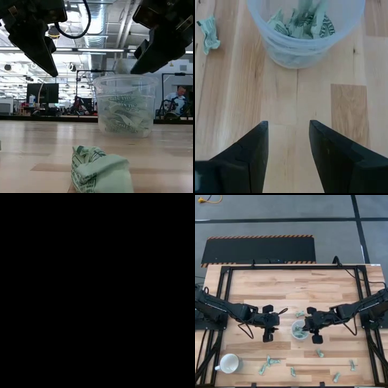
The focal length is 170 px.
the cup at 306,32 depth value:
17.9 cm
required lateral move for the cup at 306,32:
Right
